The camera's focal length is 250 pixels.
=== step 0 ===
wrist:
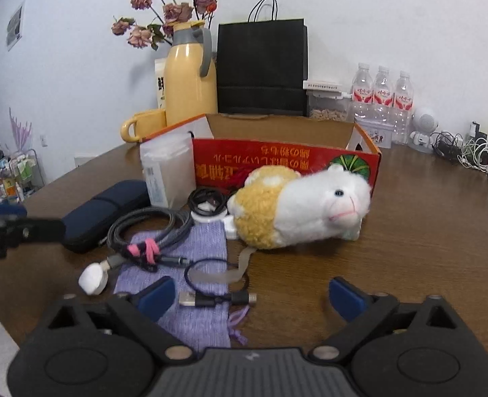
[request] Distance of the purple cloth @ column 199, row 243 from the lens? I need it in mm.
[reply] 228 mm
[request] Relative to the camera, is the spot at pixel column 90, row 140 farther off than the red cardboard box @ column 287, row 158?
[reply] yep
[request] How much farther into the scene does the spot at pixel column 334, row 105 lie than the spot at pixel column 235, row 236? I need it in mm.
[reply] 348 mm
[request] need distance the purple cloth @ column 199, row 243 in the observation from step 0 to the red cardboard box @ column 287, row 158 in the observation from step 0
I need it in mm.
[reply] 147 mm
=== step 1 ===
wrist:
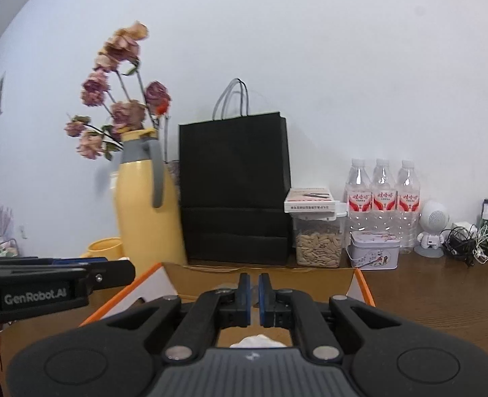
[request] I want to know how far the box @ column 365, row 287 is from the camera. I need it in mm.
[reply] 279 mm
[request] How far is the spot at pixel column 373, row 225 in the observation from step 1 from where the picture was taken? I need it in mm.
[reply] 528 mm
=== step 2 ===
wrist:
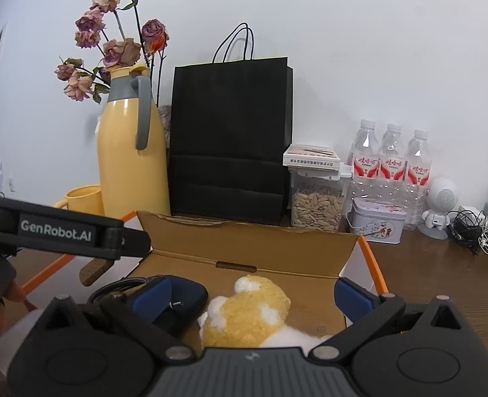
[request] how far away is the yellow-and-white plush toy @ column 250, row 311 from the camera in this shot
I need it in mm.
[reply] 168 mm
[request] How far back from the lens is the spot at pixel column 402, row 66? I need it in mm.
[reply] 427 mm
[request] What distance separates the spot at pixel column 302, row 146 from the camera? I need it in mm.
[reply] 504 mm
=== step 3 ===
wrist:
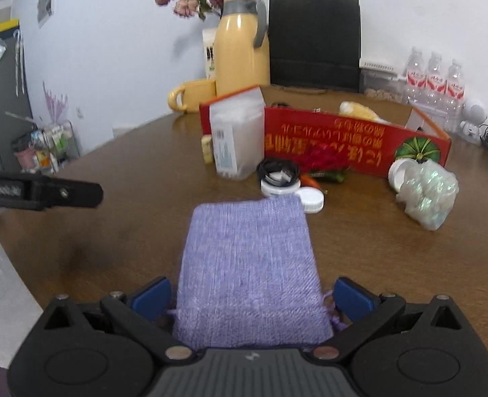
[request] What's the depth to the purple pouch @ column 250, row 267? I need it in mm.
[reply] 170 mm
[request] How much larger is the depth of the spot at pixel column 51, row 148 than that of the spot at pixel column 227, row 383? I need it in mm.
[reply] 1273 mm
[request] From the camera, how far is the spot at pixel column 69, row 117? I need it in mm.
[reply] 1443 mm
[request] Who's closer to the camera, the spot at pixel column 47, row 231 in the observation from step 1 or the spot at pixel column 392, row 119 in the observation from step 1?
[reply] the spot at pixel column 392, row 119 in the observation from step 1
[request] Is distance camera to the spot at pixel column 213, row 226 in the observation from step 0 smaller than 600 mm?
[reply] yep
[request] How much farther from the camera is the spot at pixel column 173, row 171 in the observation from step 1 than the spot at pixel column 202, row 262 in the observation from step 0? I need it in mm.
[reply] 396 mm
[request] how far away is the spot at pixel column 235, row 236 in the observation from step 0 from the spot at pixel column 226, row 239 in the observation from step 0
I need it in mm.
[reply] 9 mm
